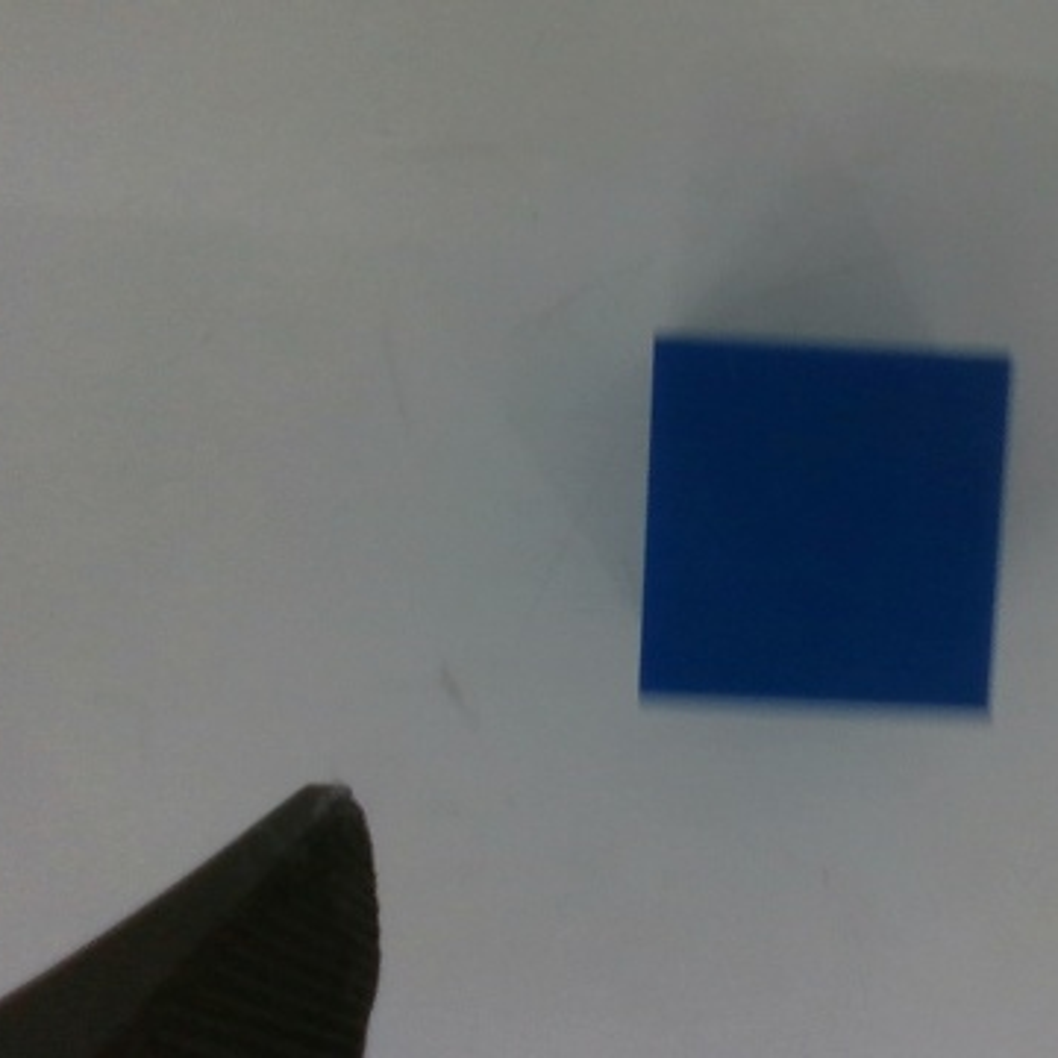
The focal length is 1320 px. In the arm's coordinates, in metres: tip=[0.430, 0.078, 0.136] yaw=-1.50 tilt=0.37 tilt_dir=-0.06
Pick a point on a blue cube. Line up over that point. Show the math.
Blue cube: pixel (830, 527)
Where the gripper would land: (708, 721)
Error right in the image ≈ 0.014 m
Error up in the image ≈ 0.034 m
Image right, in the arm's axes = (cos(yaw), sin(yaw)) = (cos(-1.50), sin(-1.50)) = (0.071, -0.997)
Image up, in the arm's axes = (-sin(yaw), cos(yaw)) = (0.997, 0.071)
Move = error right × image right + error up × image up = 0.014 × (0.071, -0.997) + 0.034 × (0.997, 0.071) = (0.035, -0.012) m
New position = tip + move = (0.430, 0.078) + (0.035, -0.012) = (0.465, 0.066) m
Distance to move = √(0.035² + (-0.012)²) = 0.037 m
Lined up to begin with (within 0.02 m)? 0.037 ≥ 0.02, so no
